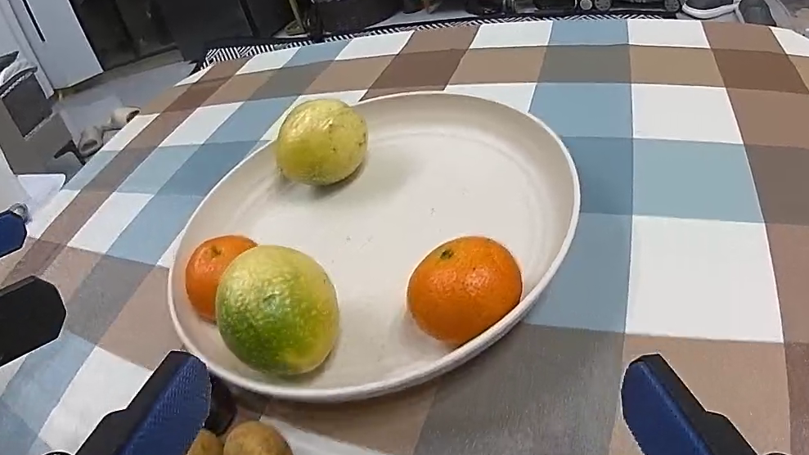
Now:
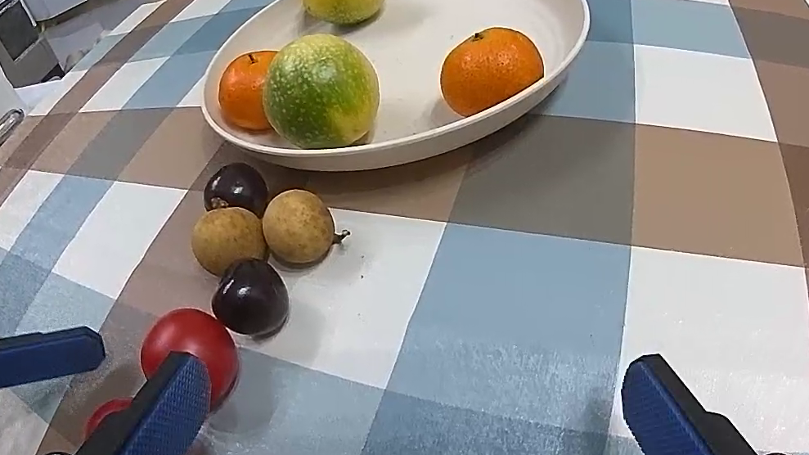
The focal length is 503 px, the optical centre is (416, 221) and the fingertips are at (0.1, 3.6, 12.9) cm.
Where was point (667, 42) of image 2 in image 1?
[670, 208]
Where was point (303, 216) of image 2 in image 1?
out of view
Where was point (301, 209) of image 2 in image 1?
[257, 452]
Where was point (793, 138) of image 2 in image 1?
[801, 334]
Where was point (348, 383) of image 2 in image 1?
out of view
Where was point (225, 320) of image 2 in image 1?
out of view
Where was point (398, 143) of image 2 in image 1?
[353, 390]
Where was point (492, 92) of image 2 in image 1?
[460, 321]
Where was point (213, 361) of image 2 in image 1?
out of view
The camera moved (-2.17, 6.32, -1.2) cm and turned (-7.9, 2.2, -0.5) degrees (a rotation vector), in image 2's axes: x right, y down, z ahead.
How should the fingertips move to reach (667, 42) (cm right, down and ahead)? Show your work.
Same point in image 1: (670, 208)
Lens distortion: too large to triangulate
Estimated depth: about 24.4 cm
Right of the camera: about 14.1 cm
Down from the camera: about -10.0 cm
From the fingertips = (right, down, depth) - fingertips = (14.1, -10.0, 24.4) - (0.1, 3.6, 12.9) = (14.0, -13.6, 11.5) cm
If I closed now, would that point be between the fingertips? no
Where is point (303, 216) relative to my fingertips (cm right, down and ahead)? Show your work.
Same point in image 1: out of view, so can't triangulate
Estimated depth: about 18.0 cm
Right of the camera = (x - centre x) * depth / focal length = (303 - 416) * 18.0 / 503 = -4.0 cm
Down from the camera = (y - centre y) * depth / focal length = (216 - 221) * 18.0 / 503 = -0.2 cm
From the fingertips = (right, down, depth) - fingertips = (-4.0, -0.2, 18.0) - (0.1, 3.6, 12.9) = (-4.1, -3.8, 5.1) cm
If I closed now, would that point be between the fingertips? no
